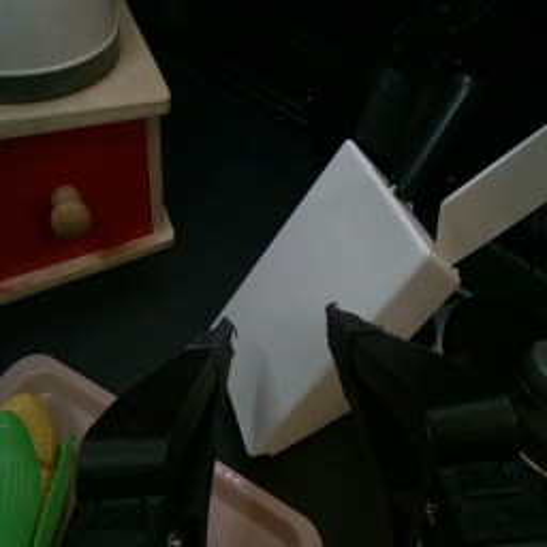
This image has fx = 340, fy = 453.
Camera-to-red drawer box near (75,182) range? 22.6 cm
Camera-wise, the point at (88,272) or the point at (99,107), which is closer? The point at (99,107)
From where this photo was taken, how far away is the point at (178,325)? 26.2 cm
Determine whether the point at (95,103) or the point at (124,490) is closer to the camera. The point at (124,490)
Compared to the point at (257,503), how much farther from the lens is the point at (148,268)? 7.7 cm
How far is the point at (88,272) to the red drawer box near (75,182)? 6.1 cm
